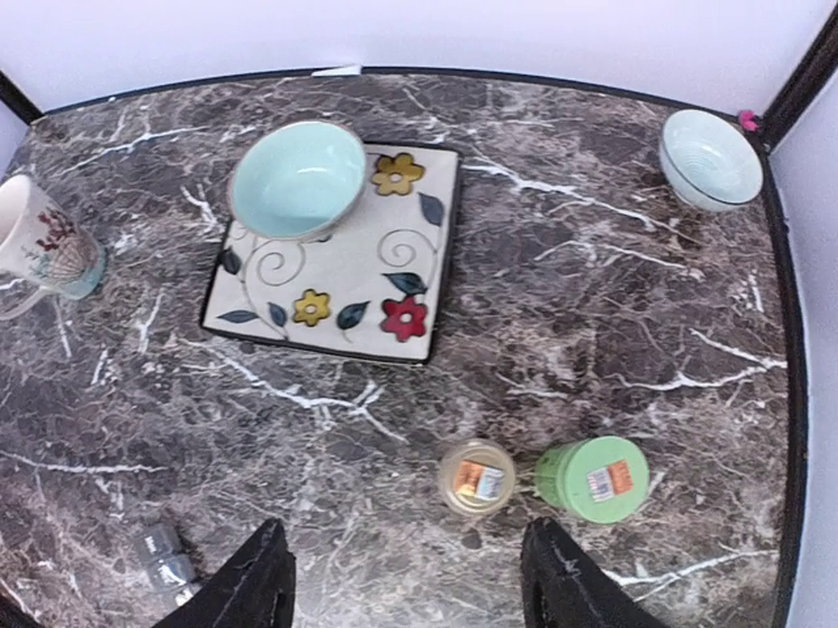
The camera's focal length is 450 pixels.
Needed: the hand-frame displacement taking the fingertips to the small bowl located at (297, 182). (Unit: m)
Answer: left: 0.098; up: 0.030; forward: 0.331
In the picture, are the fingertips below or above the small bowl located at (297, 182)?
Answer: below
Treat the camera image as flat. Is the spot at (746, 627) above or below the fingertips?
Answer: below
